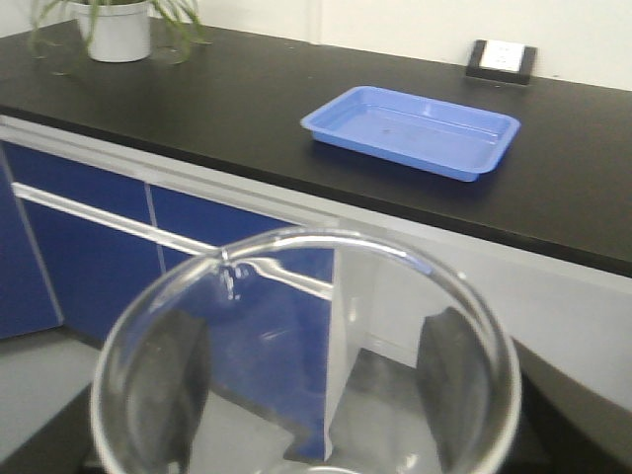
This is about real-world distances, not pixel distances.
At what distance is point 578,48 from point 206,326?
130.1 cm

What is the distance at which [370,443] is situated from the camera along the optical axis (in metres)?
0.130

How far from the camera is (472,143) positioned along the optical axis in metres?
0.877

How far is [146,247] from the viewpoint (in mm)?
1045

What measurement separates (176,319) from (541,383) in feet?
0.245

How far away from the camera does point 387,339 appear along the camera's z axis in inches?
51.48

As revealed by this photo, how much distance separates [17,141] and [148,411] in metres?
1.122

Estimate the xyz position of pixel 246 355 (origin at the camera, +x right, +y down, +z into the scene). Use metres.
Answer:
(-0.017, 0.033, 0.120)

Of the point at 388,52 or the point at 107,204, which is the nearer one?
the point at 107,204

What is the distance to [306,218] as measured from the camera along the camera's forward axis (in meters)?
0.824

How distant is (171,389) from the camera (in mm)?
102

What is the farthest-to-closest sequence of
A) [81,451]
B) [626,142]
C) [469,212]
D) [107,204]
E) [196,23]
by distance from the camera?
[196,23] > [107,204] > [626,142] > [469,212] > [81,451]

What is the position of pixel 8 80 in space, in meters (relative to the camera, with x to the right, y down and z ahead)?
(-0.658, -0.305, 1.054)

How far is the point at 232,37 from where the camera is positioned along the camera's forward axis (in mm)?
1410

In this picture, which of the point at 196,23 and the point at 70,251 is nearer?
the point at 70,251

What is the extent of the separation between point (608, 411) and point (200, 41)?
141.1 centimetres

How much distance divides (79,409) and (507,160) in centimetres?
83.6

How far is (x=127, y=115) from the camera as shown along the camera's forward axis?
0.922 meters

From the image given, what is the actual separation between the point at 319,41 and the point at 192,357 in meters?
1.406

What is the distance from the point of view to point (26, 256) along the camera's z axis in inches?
48.44

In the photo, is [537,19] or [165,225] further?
[537,19]

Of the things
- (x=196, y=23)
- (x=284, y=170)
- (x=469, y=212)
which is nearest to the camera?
(x=469, y=212)

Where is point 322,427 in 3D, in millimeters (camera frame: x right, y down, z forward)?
(14, 422, 1010)
